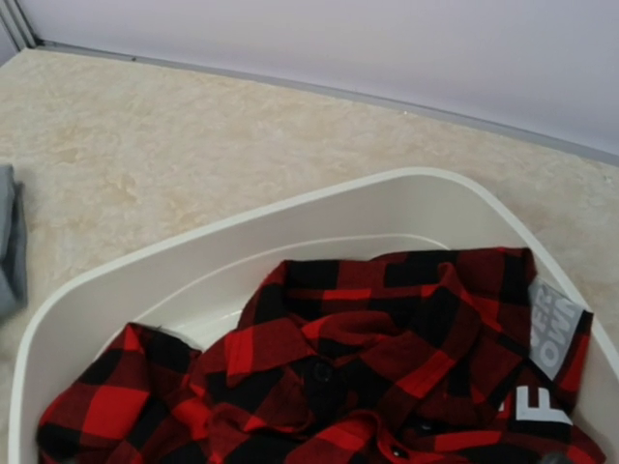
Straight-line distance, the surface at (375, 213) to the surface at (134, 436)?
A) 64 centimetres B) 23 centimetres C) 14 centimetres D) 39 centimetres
B) 23 centimetres
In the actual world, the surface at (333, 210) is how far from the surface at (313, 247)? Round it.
4 centimetres.
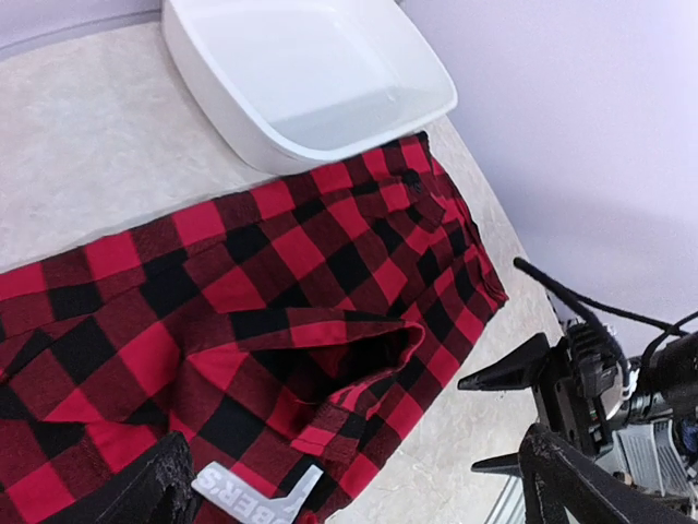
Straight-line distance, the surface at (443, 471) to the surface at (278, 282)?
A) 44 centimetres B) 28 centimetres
B) 28 centimetres
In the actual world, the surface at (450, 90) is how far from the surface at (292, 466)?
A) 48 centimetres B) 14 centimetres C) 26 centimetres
A) 48 centimetres
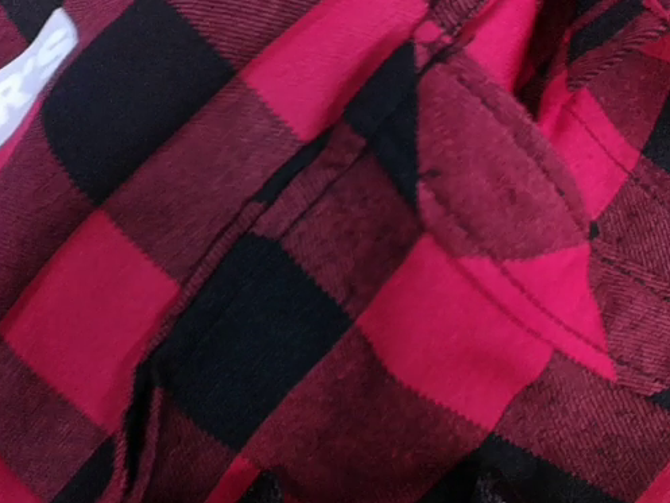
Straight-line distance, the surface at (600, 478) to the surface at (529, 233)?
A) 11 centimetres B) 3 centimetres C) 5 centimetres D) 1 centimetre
C) 5 centimetres
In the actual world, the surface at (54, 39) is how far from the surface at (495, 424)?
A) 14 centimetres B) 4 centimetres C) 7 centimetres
A) 14 centimetres
